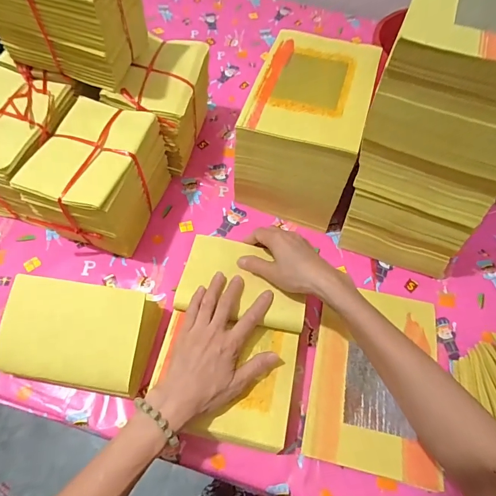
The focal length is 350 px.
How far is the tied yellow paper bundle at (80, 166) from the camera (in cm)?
50.9
